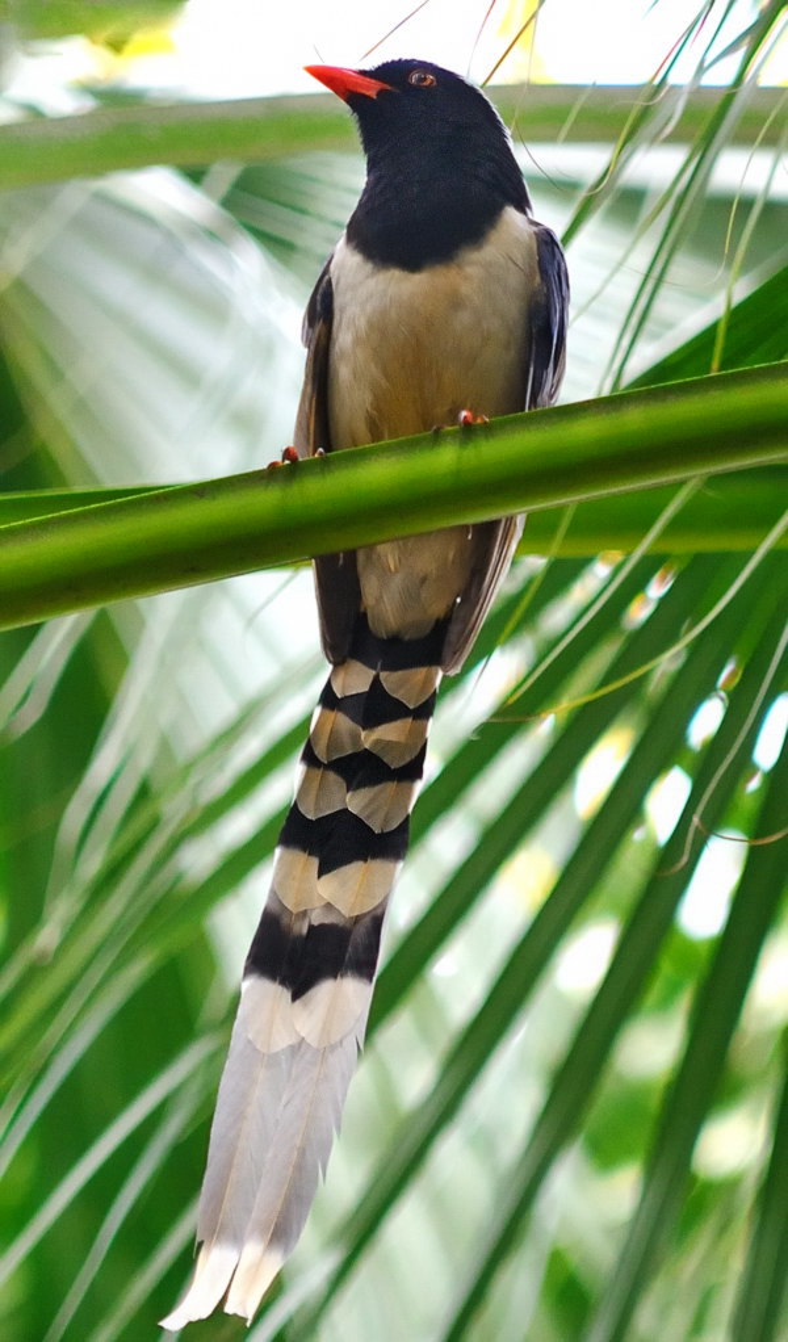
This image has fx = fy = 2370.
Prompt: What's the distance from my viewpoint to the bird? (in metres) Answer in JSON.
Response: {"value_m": 1.029}

